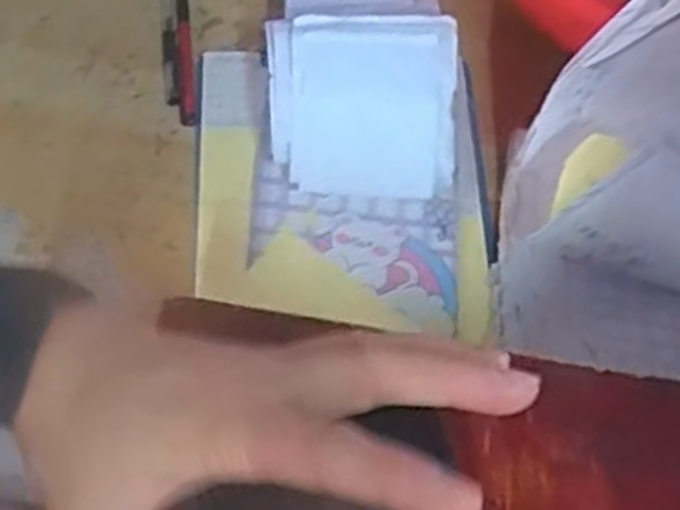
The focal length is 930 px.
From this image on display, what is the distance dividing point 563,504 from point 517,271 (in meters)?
0.285

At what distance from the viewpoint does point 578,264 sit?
0.646m

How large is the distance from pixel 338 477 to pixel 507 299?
433 mm

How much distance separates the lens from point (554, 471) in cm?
37.8

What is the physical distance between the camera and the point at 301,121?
0.650 meters

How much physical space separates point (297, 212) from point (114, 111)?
0.539 ft

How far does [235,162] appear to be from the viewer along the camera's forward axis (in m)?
0.671

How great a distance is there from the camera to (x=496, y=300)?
0.649 meters

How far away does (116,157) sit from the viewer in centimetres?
67.1

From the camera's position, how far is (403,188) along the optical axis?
66.0cm

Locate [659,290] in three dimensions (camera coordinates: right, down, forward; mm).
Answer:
(213, 24, 655)

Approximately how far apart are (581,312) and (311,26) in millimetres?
270

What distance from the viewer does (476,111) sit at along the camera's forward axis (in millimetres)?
717

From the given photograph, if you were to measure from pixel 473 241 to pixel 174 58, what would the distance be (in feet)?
0.870

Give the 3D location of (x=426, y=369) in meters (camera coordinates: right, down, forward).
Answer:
(0.023, 0.032, 0.260)

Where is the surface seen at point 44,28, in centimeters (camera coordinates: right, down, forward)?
(-23.8, -18.2, 72.5)

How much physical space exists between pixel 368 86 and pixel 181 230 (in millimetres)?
164

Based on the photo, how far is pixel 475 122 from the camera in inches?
27.89
